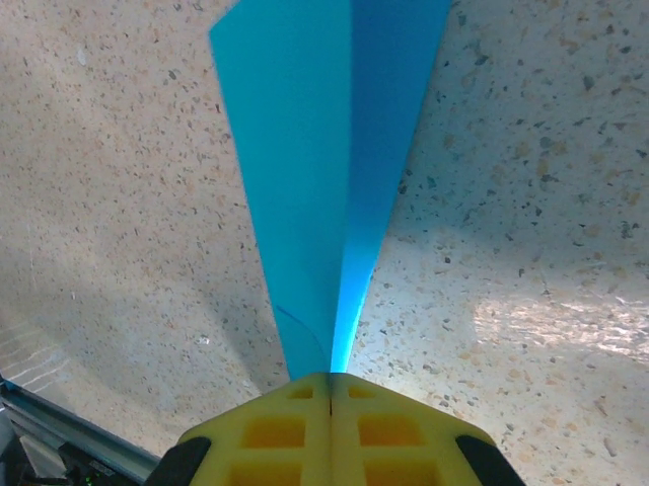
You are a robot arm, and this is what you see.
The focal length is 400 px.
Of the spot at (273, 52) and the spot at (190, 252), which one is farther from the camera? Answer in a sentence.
Measured from the camera, the farther of the spot at (190, 252) and the spot at (273, 52) is the spot at (190, 252).
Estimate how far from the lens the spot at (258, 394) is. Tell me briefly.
The spot at (258, 394) appears at a camera distance of 21.2cm.
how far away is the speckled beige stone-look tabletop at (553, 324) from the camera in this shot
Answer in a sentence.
The camera sees the speckled beige stone-look tabletop at (553, 324) at a depth of 11.7cm.
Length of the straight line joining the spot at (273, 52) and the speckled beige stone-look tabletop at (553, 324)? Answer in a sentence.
As the crow flies, the spot at (273, 52) to the speckled beige stone-look tabletop at (553, 324) is 12.6cm.
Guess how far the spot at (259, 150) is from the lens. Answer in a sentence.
The range from the camera to the spot at (259, 150) is 15.4cm.
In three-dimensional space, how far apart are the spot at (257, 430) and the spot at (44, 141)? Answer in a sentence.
The distance from the spot at (257, 430) to the spot at (44, 141) is 27.2cm.
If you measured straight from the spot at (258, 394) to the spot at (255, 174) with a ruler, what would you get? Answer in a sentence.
The direct distance between the spot at (258, 394) and the spot at (255, 174) works out to 12.1cm.
